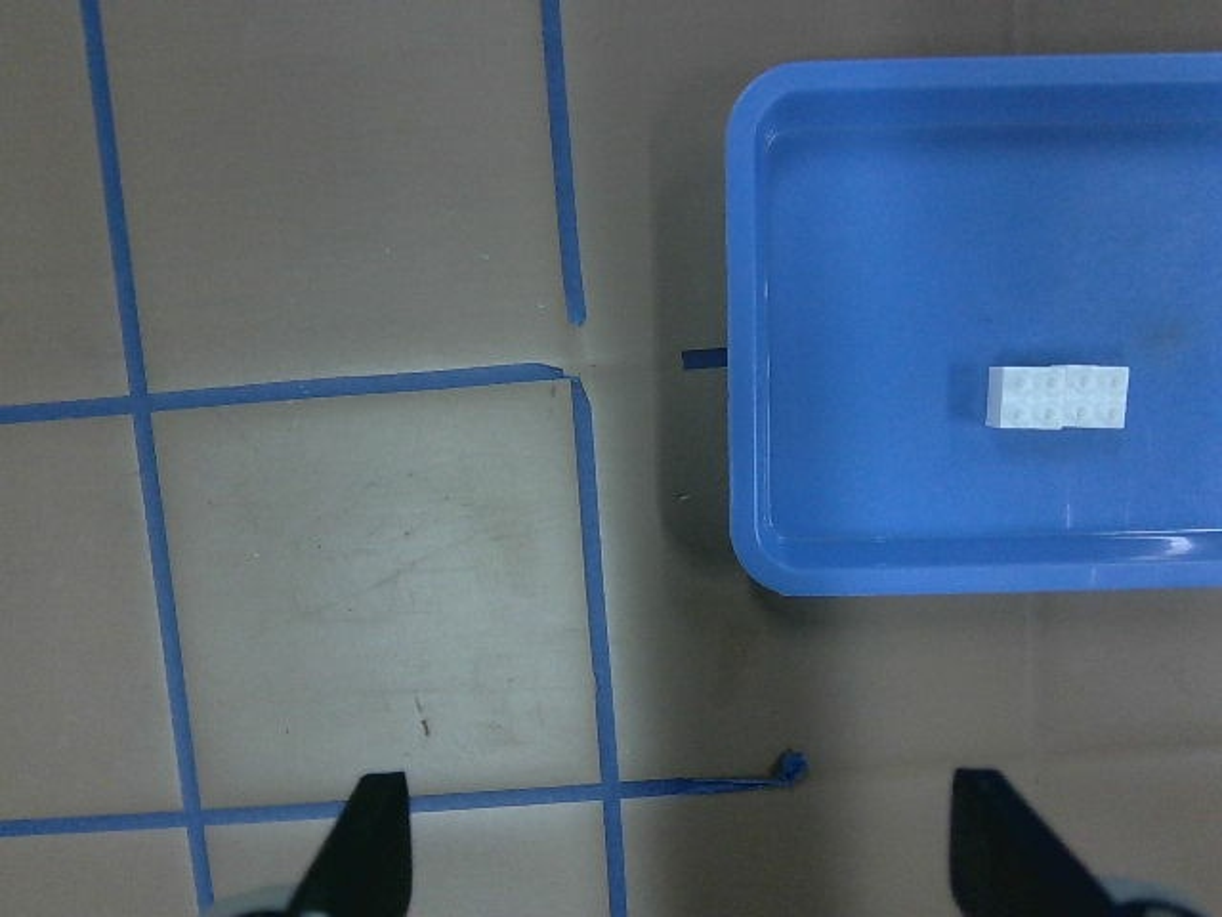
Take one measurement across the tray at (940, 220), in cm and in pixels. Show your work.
Actual span ~ 26.3 cm
Opposite edges: (973, 60), (979, 592)
Span in the image = sqrt((979 - 973)**2 + (592 - 60)**2) = 532 px
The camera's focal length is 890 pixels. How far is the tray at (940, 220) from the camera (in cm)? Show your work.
Distance = focal length * actual span / span in the image = 890 * 26.3 / 532 = 44.0 cm
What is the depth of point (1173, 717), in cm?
49.3
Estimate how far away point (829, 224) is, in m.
0.465
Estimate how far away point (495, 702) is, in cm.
49.8
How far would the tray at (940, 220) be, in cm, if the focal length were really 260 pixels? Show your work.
Distance = focal length * actual span / span in the image = 260 * 26.3 / 532 = 12.9 cm
